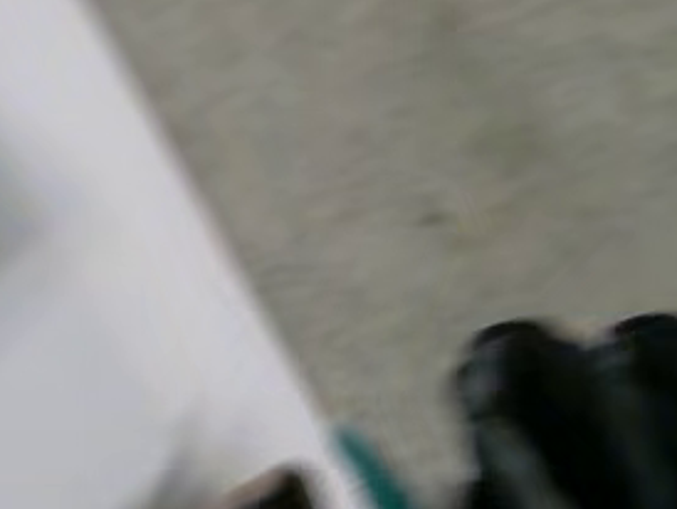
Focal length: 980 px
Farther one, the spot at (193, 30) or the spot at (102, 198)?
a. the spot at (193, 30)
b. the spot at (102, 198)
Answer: a
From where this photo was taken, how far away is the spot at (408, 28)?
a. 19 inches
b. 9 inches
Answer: a
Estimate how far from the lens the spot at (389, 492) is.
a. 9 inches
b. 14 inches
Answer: a
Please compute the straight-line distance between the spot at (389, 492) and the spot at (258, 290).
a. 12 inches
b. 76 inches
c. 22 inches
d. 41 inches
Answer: a
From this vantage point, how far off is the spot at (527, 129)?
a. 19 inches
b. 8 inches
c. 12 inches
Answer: a
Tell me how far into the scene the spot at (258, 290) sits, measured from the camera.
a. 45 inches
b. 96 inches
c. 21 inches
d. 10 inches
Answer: c
